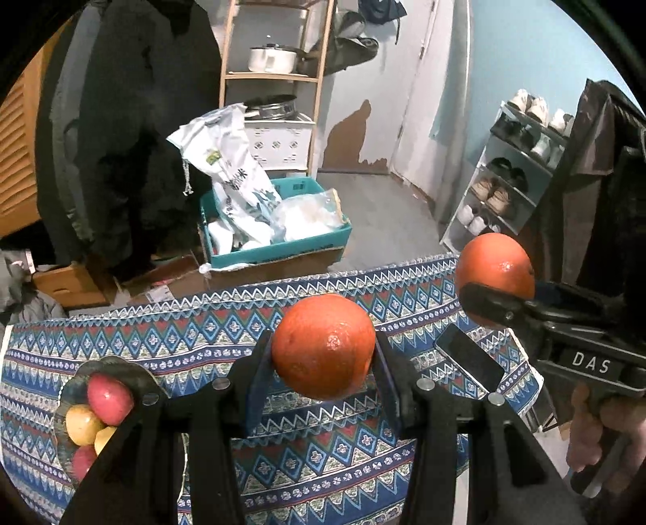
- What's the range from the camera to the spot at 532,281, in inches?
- Looks like 4.6in.
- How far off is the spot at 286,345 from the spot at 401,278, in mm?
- Around 416mm, point to point.
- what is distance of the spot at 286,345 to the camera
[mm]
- It's roughly 96mm from the lens.
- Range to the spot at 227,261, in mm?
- Depth: 493mm.
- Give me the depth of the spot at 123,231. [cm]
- Its depth is about 43.5cm.
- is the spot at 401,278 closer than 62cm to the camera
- yes
